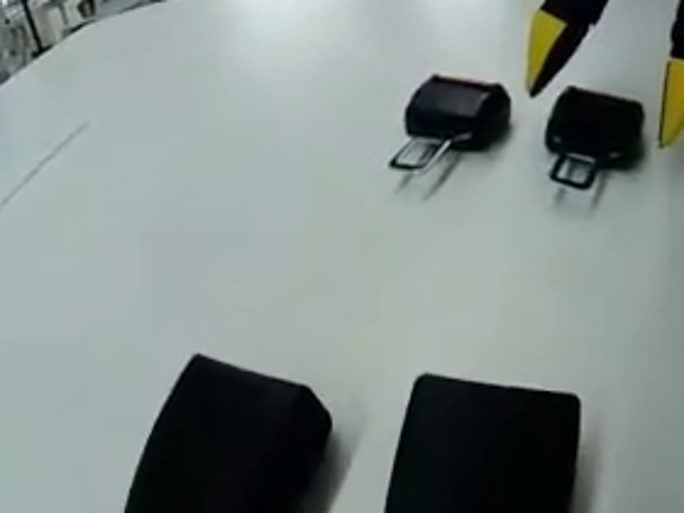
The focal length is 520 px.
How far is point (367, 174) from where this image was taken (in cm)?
27.6

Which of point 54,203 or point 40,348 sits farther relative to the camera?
point 54,203

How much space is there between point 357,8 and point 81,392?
45.1 cm

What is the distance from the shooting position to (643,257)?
19.9 centimetres

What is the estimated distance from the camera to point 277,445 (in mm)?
142

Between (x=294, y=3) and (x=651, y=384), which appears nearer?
(x=651, y=384)

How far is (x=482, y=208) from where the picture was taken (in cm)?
24.0

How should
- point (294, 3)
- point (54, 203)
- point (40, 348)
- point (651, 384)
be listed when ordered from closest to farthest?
point (651, 384) → point (40, 348) → point (54, 203) → point (294, 3)

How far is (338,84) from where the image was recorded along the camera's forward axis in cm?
36.7

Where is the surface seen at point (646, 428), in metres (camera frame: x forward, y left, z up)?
(0.146, -0.102, -0.057)

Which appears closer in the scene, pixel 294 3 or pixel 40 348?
pixel 40 348

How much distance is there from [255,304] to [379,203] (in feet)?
0.259

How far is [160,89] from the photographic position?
1.467 ft

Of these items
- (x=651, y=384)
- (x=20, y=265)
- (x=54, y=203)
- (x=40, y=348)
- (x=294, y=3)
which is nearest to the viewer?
(x=651, y=384)

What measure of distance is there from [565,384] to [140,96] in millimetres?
439

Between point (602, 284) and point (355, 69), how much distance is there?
262 mm

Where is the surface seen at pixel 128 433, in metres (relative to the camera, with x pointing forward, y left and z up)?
(0.190, 0.090, -0.067)

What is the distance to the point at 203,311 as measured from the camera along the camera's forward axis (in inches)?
8.98

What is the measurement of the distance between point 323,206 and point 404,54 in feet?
0.625

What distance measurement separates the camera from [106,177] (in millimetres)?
347

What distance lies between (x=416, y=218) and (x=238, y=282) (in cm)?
8.8

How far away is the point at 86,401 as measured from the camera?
20.7 cm

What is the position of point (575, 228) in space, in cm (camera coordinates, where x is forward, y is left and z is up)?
(21.9, -10.5, 1.5)
